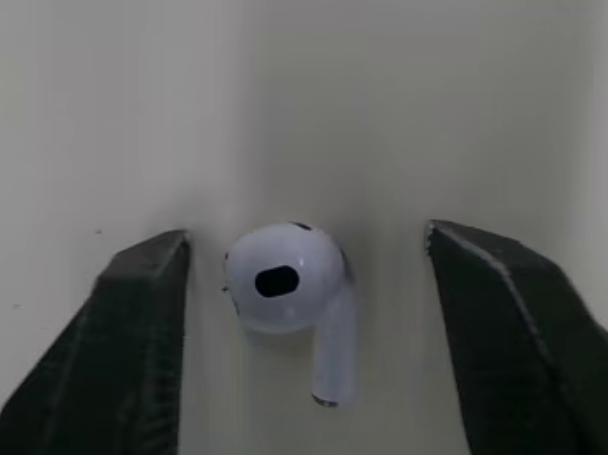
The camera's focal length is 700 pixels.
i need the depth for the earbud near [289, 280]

0.101 meters

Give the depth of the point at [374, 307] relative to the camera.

0.107 meters

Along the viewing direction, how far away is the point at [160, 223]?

0.103 meters

